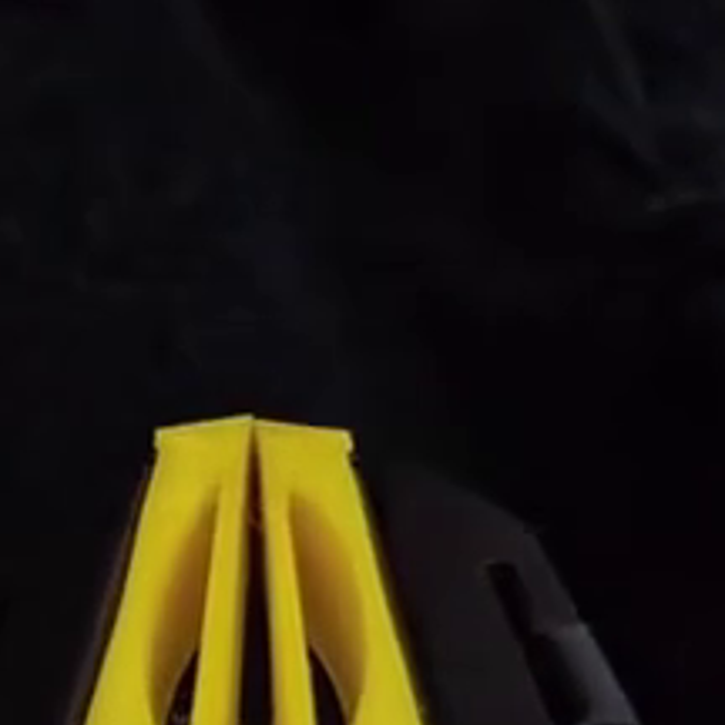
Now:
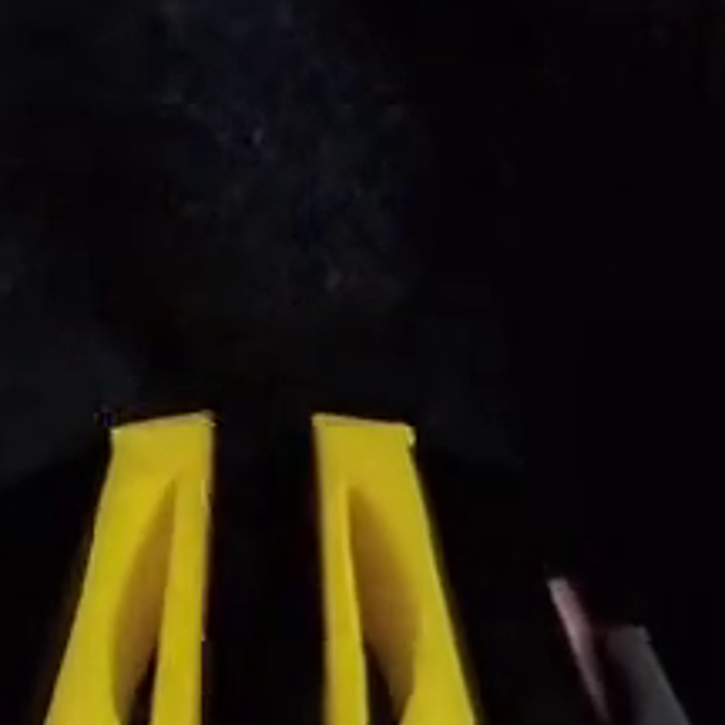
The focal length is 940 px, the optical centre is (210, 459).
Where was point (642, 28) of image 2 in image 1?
[538, 347]
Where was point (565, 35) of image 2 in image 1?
[485, 355]
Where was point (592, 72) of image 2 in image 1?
[503, 379]
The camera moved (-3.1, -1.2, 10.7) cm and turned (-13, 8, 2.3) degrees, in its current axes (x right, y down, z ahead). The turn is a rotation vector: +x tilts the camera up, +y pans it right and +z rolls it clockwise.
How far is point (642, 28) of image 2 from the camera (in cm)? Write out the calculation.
In image 1: (538, 347)
Lens distortion: too large to triangulate
Depth by eye ≈ 17.9 cm
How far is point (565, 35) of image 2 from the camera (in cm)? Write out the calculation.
In image 1: (485, 355)
Lens distortion: too large to triangulate
Depth by eye ≈ 18.3 cm
